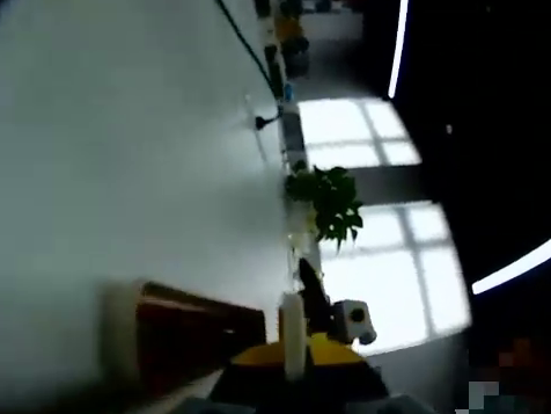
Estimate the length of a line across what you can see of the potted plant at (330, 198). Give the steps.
Actual span ≈ 21.7 cm
Endpoints: (312, 210), (355, 182)
Apparent span = √((355 − 312)² + (210 − 182)²) = 51 px
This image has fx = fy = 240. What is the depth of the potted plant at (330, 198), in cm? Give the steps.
Depth = focal length × actual span / apparent span = 240 × 21.7 / 51 = 102.1 cm
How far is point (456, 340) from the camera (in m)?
2.156
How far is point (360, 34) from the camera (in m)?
3.608
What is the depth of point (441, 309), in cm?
231.9
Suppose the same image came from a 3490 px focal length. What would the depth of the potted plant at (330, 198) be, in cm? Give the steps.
Depth = focal length × actual span / apparent span = 3490 × 21.7 / 51 = 1485.0 cm
